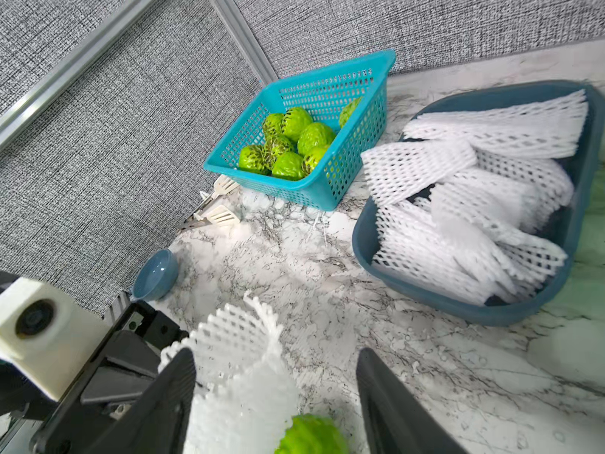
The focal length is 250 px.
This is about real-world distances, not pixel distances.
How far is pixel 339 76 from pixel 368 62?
0.215 feet

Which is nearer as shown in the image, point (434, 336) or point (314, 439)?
point (314, 439)

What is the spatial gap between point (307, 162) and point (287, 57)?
1.586 feet

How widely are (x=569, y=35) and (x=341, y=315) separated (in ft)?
1.547

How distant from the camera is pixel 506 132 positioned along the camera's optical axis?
24.6 cm

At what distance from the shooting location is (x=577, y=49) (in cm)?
35.9

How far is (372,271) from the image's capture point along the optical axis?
26.6 cm

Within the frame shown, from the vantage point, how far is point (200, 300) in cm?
47.8

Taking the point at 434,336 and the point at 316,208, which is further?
the point at 316,208

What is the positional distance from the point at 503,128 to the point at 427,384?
232 millimetres

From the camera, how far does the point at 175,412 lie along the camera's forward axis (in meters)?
0.078

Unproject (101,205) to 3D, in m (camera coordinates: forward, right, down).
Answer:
(0.603, -0.516, -0.052)

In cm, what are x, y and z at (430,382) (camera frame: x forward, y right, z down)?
(25.2, 11.7, 13.5)

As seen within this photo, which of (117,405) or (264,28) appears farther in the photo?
(264,28)

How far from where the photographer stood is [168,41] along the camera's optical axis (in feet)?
2.048

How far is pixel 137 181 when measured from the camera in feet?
2.119

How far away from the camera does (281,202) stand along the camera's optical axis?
0.521 meters
